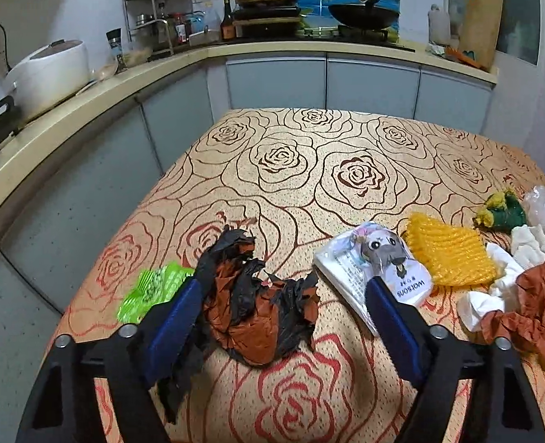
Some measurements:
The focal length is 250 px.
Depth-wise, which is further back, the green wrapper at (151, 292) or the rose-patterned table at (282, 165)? rose-patterned table
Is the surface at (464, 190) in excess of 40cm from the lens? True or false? False.
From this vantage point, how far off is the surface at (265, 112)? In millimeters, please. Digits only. 431
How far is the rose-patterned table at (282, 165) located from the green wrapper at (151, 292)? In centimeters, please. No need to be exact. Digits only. 20
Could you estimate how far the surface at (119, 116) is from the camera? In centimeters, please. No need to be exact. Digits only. 42
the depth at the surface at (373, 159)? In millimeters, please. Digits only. 294
